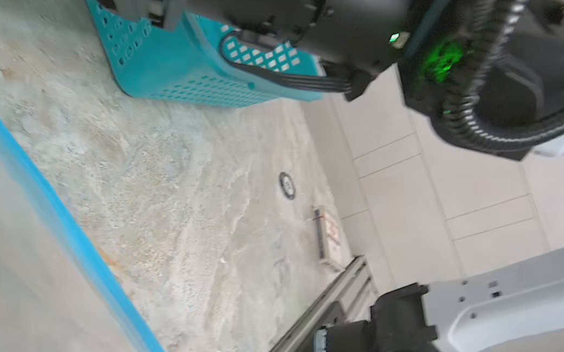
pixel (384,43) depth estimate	19.3 cm
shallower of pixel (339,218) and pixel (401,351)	Pixel (401,351)
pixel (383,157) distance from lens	71.3 cm
